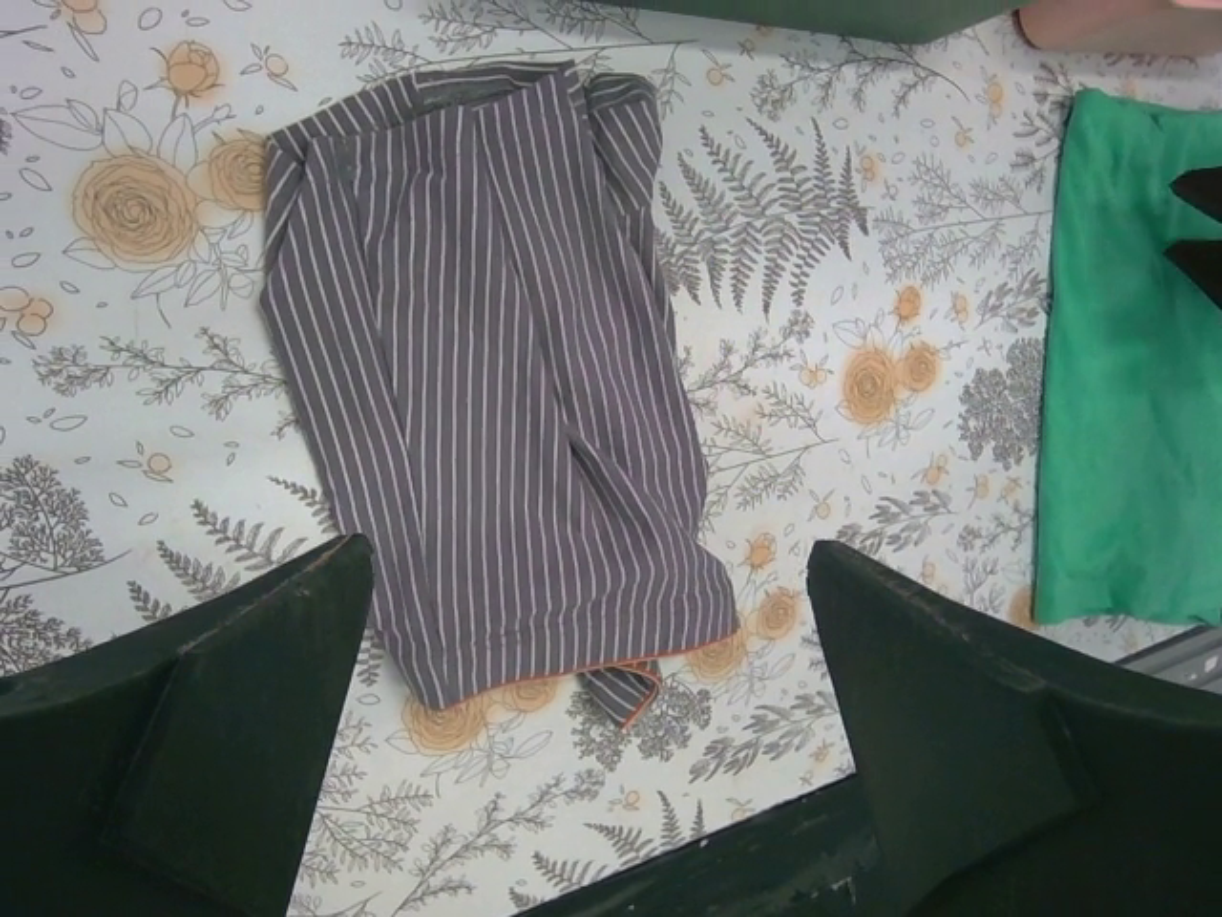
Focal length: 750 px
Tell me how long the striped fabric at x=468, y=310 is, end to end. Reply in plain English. My estimate is 10.1 in.
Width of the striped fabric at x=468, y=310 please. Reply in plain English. 6.3 in or so.
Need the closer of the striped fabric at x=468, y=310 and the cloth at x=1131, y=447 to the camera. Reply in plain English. The striped fabric.
